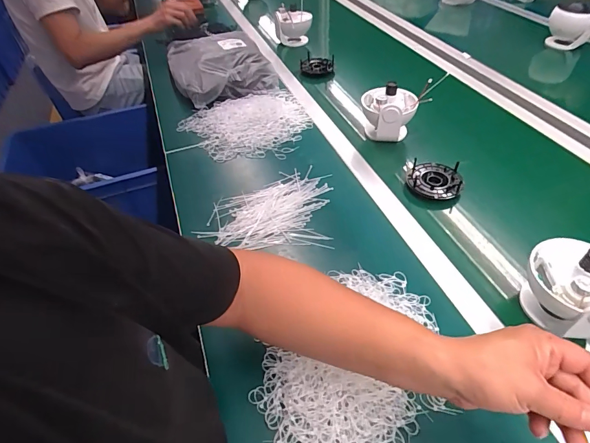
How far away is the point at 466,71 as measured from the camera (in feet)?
3.408

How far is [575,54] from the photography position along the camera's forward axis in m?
1.100

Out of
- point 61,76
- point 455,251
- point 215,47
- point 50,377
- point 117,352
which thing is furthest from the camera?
point 61,76

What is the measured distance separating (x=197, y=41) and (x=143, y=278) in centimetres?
92.4

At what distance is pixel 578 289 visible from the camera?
1.375 ft

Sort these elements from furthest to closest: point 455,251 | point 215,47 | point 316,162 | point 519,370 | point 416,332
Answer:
point 215,47 > point 316,162 > point 455,251 > point 416,332 > point 519,370

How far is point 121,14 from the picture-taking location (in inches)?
64.29

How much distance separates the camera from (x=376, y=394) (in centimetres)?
40.9

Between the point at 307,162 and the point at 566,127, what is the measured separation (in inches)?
24.15

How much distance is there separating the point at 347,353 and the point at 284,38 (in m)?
1.102

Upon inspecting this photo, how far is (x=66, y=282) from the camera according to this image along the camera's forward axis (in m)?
0.231

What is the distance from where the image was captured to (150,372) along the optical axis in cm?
27.8

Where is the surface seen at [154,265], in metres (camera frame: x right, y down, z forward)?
(-0.114, 0.035, 0.299)

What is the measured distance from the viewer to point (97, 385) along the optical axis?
0.230 m

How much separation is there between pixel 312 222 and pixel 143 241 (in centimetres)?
36.5

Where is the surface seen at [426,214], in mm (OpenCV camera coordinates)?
(239, -14, 657)

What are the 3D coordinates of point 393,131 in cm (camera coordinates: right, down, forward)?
(20.6, -18.7, 75.6)

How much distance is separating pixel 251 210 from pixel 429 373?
0.419 m

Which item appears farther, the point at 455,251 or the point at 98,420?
the point at 455,251

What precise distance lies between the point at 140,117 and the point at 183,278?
112.5 centimetres

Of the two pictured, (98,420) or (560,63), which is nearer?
(98,420)

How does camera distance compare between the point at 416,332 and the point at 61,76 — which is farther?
the point at 61,76

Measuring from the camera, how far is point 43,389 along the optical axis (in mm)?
199
